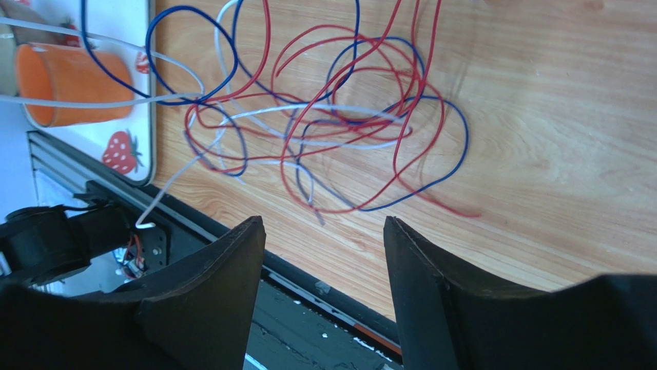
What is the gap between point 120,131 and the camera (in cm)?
44.0

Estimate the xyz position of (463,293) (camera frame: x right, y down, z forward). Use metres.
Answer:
(0.026, 0.021, 0.062)

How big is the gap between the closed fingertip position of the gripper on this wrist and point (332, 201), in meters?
0.15

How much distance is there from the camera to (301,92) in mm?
286

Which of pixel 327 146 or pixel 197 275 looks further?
pixel 327 146

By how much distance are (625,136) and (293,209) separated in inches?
9.78

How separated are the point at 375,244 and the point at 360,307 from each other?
0.08m

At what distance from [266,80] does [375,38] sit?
109 mm

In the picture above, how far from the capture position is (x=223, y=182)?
1.201ft

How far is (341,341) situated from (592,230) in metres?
0.24

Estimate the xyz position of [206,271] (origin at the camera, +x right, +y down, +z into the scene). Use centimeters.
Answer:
(-3.0, 2.2, 8.4)

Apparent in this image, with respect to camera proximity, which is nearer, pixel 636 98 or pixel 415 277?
pixel 415 277

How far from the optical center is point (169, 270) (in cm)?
8.6

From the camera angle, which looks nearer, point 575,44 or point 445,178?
point 575,44

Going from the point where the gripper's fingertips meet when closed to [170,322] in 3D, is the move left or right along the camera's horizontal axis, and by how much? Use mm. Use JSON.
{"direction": "left", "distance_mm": 28}

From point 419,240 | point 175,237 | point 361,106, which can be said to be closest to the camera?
point 419,240

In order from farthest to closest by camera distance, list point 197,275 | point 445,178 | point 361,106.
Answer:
point 361,106
point 445,178
point 197,275

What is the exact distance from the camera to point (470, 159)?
0.751 feet

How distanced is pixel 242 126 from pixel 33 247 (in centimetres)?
27.8

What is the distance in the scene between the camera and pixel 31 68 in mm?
369

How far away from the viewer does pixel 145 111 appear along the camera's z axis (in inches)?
15.85

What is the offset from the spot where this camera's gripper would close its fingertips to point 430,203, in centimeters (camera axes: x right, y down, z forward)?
(8.1, -0.2, 10.1)

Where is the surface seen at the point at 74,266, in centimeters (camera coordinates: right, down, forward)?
(-30.1, 9.9, 39.4)

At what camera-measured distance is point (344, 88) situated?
0.26 meters

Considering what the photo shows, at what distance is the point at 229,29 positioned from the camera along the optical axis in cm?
30.9

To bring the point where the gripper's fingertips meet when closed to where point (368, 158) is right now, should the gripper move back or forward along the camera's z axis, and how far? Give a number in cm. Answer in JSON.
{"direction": "forward", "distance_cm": 11.9}

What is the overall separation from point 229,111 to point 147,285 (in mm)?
287
